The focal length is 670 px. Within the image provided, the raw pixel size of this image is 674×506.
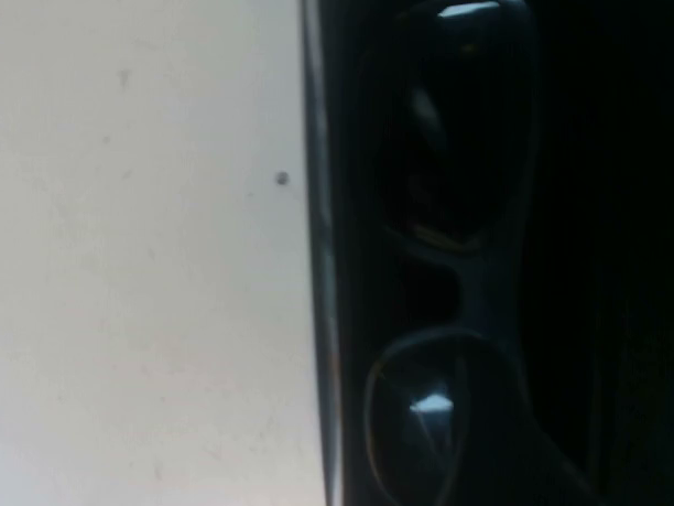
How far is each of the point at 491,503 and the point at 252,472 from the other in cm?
12.1

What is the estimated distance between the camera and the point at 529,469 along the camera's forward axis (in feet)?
0.25

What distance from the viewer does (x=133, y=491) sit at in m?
0.18

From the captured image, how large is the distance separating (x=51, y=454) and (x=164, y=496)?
31 millimetres

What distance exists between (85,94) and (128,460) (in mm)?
93

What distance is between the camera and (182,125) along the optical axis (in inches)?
6.34

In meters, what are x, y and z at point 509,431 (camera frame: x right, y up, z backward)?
(0.022, -0.023, -0.084)

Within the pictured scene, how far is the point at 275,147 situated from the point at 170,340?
56mm

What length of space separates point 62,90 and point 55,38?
0.039 ft

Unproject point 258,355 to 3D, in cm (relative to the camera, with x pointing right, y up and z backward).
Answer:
(-2.0, -2.7, -17.2)

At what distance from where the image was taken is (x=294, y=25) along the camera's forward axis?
15.8cm

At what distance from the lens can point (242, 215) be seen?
16.5 centimetres

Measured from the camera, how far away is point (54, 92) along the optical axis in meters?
0.16

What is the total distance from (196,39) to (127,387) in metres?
0.09

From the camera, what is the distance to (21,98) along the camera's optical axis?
15.8 centimetres

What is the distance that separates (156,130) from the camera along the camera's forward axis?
0.16 meters

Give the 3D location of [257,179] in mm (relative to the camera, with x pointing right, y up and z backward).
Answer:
(-20, 18, -164)

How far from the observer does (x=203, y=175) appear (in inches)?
6.42
